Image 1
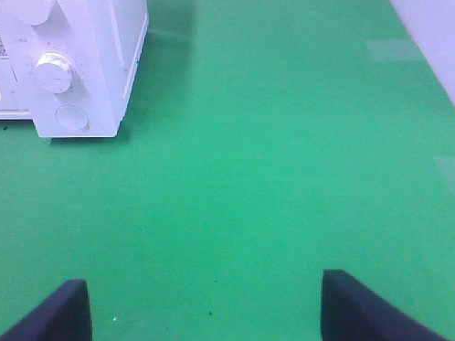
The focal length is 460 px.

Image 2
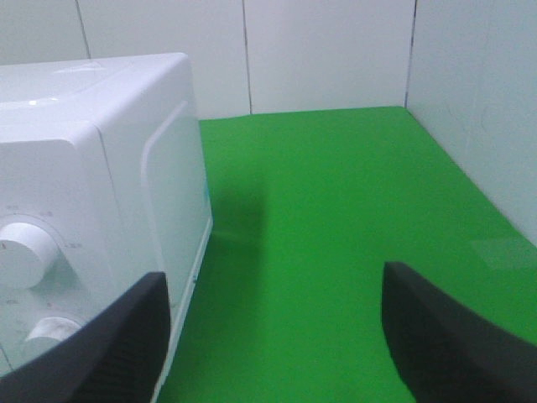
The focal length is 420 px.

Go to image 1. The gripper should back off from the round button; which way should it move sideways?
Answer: right
